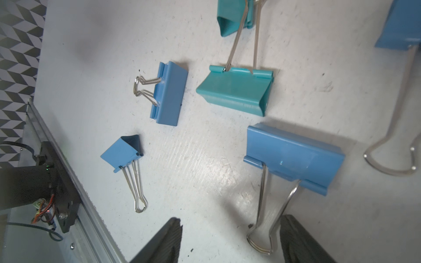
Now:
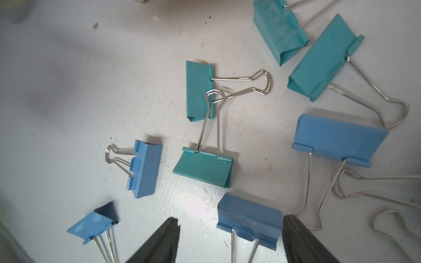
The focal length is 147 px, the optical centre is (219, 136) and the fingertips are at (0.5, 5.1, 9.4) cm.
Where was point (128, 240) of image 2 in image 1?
[151, 173]
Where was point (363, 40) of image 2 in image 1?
out of view
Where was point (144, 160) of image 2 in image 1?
[166, 82]
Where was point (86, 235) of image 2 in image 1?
[116, 164]
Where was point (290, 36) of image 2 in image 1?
out of view
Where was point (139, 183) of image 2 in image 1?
[161, 109]
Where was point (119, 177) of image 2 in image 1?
[145, 110]
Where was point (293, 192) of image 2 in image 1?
[365, 120]
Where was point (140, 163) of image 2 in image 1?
[163, 87]
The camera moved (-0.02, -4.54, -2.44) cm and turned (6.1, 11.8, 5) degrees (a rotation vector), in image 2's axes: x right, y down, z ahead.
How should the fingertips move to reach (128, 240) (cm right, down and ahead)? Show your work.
Same point in image 1: (151, 173)
Lens distortion: small, but non-square pixels can throw off triangulation
Depth by eye ~ 15.9 cm
Right of the camera ~ -9.9 cm
Down from the camera ~ 10.5 cm
From the fingertips = (right, down, depth) - fingertips = (-9.9, 10.5, 15.9) - (0.5, 5.1, 9.4) = (-10.4, 5.4, 6.5) cm
Between the fingers? no
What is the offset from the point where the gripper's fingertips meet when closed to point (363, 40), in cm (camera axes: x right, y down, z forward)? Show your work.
Same point in image 1: out of view, so can't triangulate
Depth by eye ~ 10.2 cm
Right of the camera ~ 10.0 cm
Down from the camera ~ -6.3 cm
From the fingertips = (right, down, depth) - fingertips = (10.0, -6.3, 10.2) - (0.5, 5.1, 9.4) = (9.5, -11.4, 0.8) cm
Between the fingers? no
